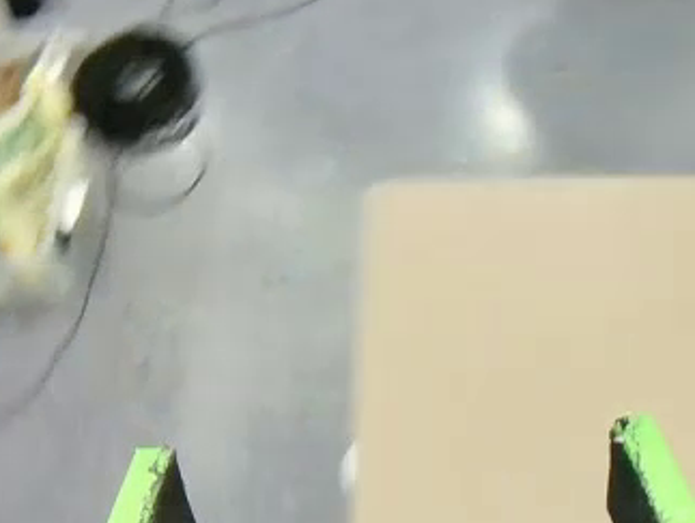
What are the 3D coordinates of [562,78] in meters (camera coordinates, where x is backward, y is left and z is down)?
(-1.900, -0.544, -0.468)

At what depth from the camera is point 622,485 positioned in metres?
0.122

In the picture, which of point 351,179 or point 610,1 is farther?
point 610,1

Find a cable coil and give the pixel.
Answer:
(130, 80)

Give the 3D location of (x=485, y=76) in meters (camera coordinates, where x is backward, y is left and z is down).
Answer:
(-1.931, -0.347, -0.473)

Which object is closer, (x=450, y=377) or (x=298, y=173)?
(x=450, y=377)

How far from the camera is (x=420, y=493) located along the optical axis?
47.2 cm

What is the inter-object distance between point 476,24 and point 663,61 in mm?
521

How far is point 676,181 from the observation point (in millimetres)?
578

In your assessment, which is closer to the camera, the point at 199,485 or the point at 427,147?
the point at 199,485

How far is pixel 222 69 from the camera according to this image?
2047 mm

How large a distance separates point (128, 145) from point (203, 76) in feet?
0.941

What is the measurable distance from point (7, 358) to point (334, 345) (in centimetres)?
75.0

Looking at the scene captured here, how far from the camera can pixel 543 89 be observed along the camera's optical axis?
1887 millimetres

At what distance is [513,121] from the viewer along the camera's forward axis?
1.835 m

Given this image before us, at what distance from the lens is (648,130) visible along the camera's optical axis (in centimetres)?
178.6

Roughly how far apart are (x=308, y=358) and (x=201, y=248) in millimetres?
379

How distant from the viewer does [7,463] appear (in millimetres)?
1504
